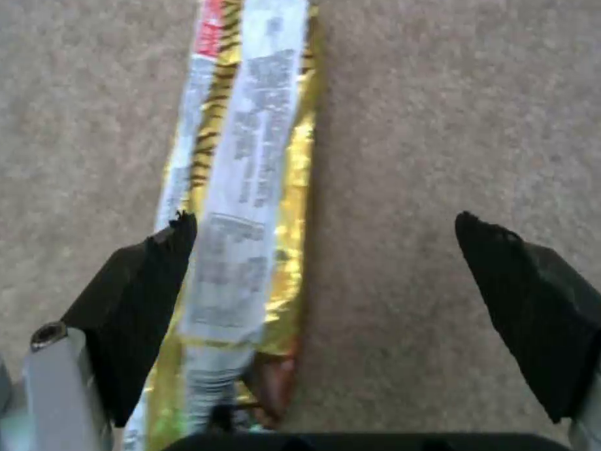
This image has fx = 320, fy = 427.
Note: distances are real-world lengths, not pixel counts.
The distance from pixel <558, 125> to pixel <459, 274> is 7.0 cm.
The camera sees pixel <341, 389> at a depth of 13.3 cm.
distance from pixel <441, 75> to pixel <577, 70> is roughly 6.0 cm
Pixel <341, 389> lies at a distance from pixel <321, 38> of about 13.0 cm.
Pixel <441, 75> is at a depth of 15.6 cm.
